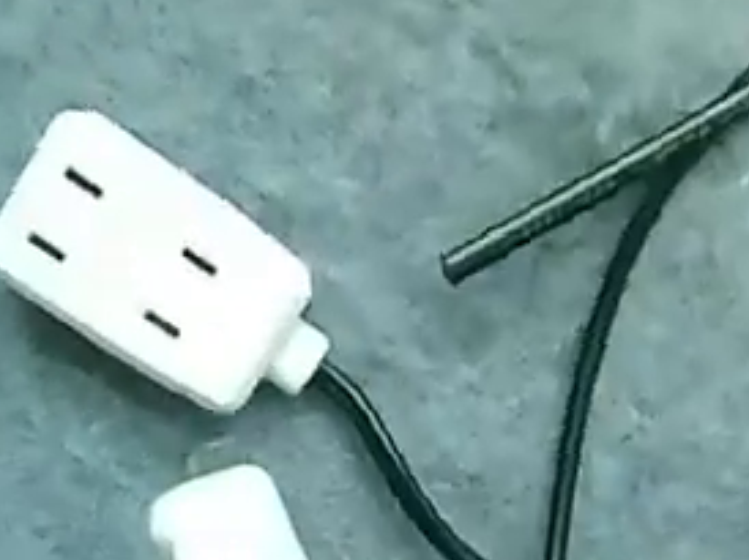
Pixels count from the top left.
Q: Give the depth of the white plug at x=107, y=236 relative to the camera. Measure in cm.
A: 19.9
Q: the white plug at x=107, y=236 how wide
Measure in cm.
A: 3.1
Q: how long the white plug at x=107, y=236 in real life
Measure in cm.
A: 5.7
